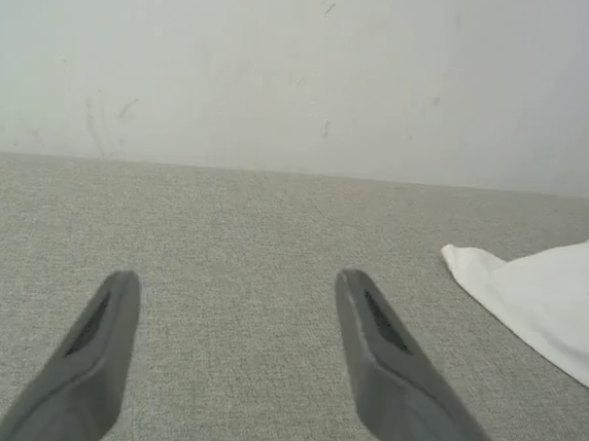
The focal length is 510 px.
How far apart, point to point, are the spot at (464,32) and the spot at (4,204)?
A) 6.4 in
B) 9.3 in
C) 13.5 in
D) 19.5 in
D) 19.5 in
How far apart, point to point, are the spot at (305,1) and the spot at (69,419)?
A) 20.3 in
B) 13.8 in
A) 20.3 in
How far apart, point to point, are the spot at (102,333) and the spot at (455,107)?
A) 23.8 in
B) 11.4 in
A) 23.8 in
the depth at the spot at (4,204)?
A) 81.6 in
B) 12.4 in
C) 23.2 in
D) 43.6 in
B) 12.4 in
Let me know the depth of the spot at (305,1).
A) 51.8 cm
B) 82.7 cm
A) 51.8 cm
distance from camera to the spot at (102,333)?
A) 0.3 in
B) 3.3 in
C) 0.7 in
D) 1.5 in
B) 3.3 in
